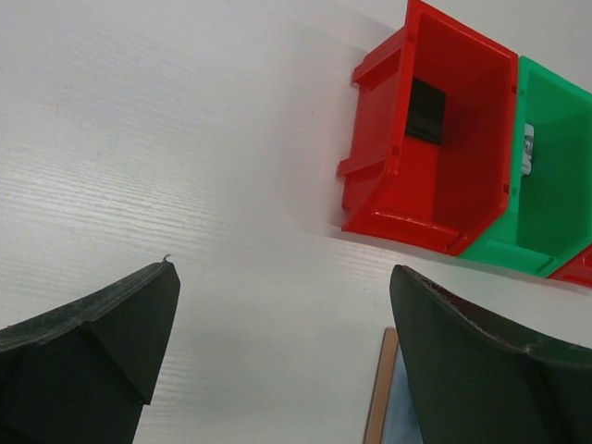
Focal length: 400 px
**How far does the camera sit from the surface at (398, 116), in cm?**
The depth is 28.6 cm.

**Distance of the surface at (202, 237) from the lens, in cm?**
I'd estimate 29.8 cm.

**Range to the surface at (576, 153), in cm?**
Its depth is about 39.6 cm.

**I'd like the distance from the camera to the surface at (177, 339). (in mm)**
It's roughly 285 mm from the lens.

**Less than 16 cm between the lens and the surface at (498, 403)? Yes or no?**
yes

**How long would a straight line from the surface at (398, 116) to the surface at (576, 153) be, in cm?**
That's roughly 23.3 cm.

